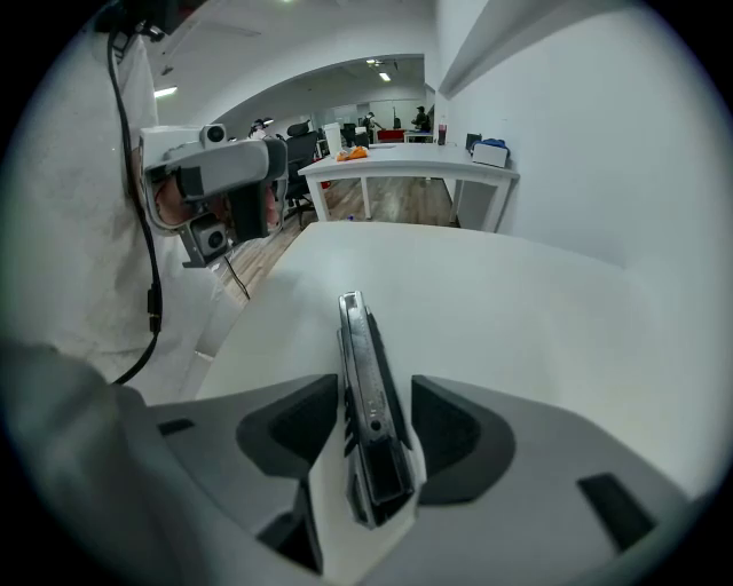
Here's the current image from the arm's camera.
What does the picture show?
A fisheye view from a gripper shows a slim dark and silvery object between its jaws above a white table, with another gripper-like device at left and an office-like room behind.
Depth-wise, how much farther is the spot at (347, 269) than the spot at (475, 333)?
Roughly 5.7cm.
Which is nearer to the camera, would you say: the spot at (349, 214) or the point at (357, 342)?
The point at (357, 342).
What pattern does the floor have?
The floor has a wood-grain plank pattern.
Which is the more distant of the spot at (363, 219) and the spot at (523, 338)?
The spot at (363, 219).
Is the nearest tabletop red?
No, the nearest tabletop is white.
